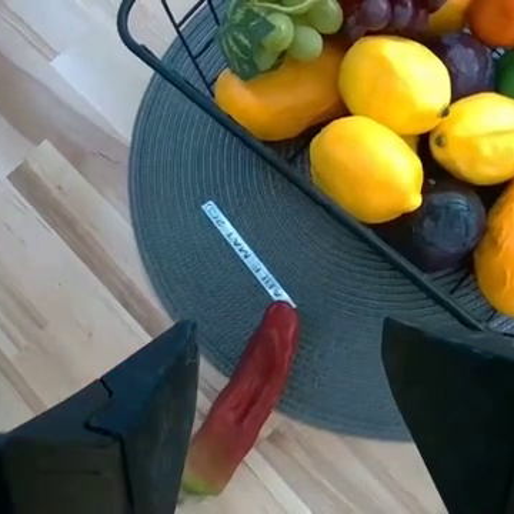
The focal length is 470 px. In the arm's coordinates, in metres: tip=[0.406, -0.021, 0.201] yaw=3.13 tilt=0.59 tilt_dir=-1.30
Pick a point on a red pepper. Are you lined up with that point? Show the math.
Red pepper: pixel (223, 441)
Where the gripper would land: (322, 350)
Error right in the image ≈ -0.059 m
Error up in the image ≈ -0.056 m
Image right, in the arm's axes = (cos(yaw), sin(yaw)) = (cos(3.13), sin(3.13)) = (-1.000, 0.012)
Image up, in the arm's axes = (-sin(yaw), cos(yaw)) = (-0.012, -1.000)
Move = error right × image right + error up × image up = -0.059 × (-1.000, 0.012) + (-0.056) × (-0.012, -1.000) = (0.060, 0.055) m
Goal = tip + move = (0.406, -0.021) + (0.060, 0.055) = (0.466, 0.034) m
Distance to move = √(0.060² + 0.055²) = 0.081 m
Lined up (within 0.02 m)? 0.081 ≥ 0.02, so no
